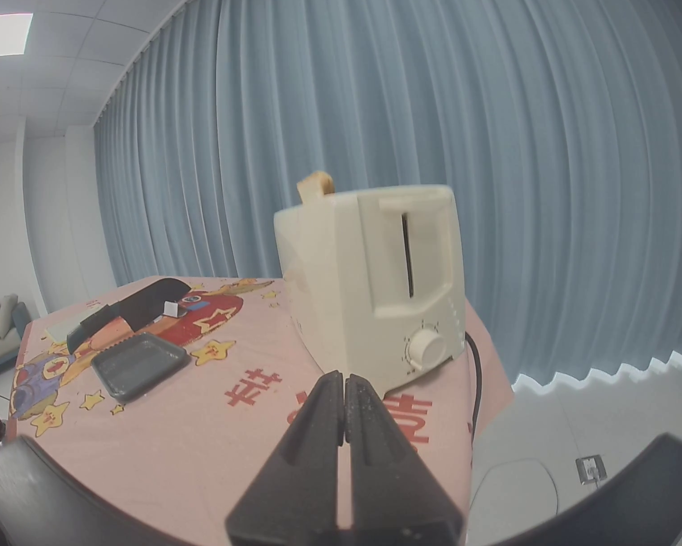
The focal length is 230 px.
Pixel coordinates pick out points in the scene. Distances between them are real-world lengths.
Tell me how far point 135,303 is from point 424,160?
37.29 inches

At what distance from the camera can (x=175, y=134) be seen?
1.276 meters

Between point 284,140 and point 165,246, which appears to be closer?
point 284,140

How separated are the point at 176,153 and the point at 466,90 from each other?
1.794m

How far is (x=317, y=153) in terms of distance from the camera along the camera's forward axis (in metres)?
0.921

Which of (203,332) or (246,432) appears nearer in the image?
(246,432)

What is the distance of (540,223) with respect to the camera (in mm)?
694

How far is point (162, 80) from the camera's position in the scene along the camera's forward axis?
1.192m

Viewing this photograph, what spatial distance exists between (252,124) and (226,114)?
0.208 meters

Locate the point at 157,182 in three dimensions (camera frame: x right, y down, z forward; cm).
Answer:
(-148.5, -70.4, 149.6)

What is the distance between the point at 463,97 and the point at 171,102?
1.915m

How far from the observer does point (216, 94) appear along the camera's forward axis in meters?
1.008

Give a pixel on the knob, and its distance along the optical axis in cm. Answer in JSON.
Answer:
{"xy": [425, 348], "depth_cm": 16.1}

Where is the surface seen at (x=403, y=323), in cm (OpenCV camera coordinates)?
(4.5, 3.7, 16.2)

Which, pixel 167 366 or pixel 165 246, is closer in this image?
pixel 167 366

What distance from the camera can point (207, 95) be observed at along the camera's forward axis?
41.30 inches

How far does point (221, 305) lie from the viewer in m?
0.442

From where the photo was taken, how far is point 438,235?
17.3 centimetres
